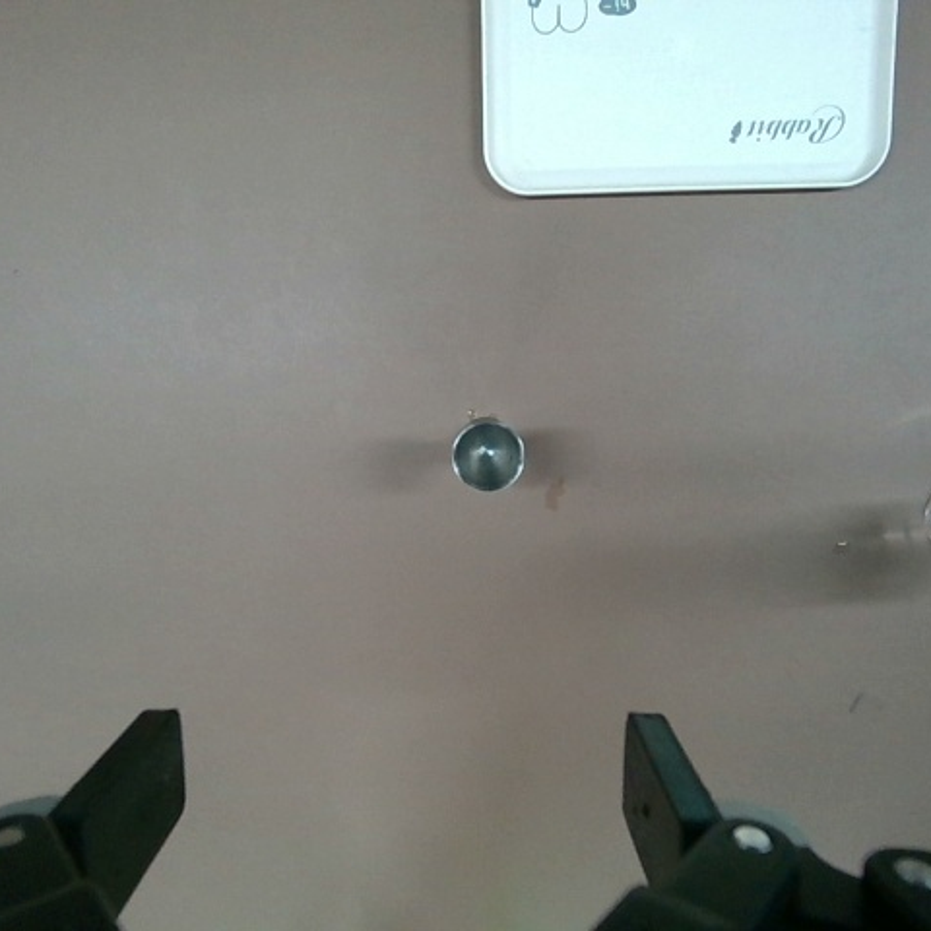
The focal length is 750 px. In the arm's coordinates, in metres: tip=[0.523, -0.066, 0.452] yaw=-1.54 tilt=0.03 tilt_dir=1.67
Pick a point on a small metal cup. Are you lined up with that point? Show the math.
Small metal cup: pixel (489, 454)
Spot straight below the gripper: (457, 499)
Error right in the picture ≈ 0.026 m
Error up in the picture ≈ 0.040 m
Picture right, in the arm's axes = (cos(yaw), sin(yaw)) = (cos(-1.54), sin(-1.54)) = (0.031, -1.000)
Picture up, in the arm's axes = (-sin(yaw), cos(yaw)) = (1.000, 0.031)
Move = error right * picture right + error up * picture up = 0.026 * (0.031, -1.000) + 0.040 * (1.000, 0.031) = (0.041, -0.025) m
Goal = tip + move = (0.523, -0.066) + (0.041, -0.025) = (0.564, -0.091) m
Distance to move = sqrt(0.041^2 + (-0.025)^2) = 0.048 m
Lined up (within 0.02 m)? 0.048 >= 0.02, so no
